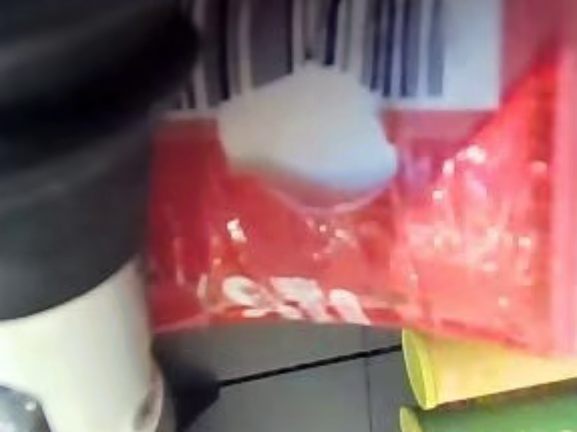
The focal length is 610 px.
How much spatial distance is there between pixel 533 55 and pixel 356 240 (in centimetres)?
3.1

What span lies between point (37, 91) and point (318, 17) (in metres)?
0.034

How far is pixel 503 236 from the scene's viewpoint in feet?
0.249

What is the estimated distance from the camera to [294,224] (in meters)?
0.083

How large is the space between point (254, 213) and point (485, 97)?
0.033 m

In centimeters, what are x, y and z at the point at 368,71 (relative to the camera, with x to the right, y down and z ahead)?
(1.0, -1.8, 7.3)

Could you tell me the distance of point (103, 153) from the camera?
0.220 ft

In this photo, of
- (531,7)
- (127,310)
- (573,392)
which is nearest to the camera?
(531,7)

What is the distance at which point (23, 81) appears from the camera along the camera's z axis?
6.5 centimetres

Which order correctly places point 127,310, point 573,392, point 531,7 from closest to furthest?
point 531,7 < point 127,310 < point 573,392

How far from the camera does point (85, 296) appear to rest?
8.1 centimetres

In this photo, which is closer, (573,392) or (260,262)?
(260,262)

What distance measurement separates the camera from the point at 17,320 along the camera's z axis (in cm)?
7.8

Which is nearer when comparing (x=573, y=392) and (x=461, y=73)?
(x=461, y=73)

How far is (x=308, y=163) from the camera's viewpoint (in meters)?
0.079

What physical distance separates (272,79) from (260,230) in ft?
0.069

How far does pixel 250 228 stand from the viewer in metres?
0.085

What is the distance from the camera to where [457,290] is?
0.083m

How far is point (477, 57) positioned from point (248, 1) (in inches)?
1.12

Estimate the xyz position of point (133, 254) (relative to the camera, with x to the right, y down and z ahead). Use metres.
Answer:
(-0.021, 0.005, 0.083)

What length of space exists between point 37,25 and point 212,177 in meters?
0.030

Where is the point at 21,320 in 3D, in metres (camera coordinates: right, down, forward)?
(-0.035, 0.014, 0.079)

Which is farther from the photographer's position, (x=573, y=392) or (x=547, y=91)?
(x=573, y=392)
